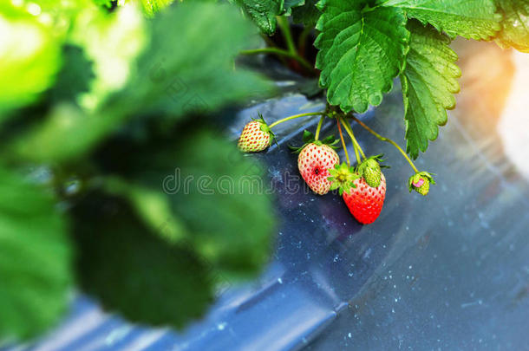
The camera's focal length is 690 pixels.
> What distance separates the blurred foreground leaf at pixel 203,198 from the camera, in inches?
8.9 in, roughly.
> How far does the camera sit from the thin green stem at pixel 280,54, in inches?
That's 18.6 in.
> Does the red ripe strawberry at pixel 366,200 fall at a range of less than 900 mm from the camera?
Yes
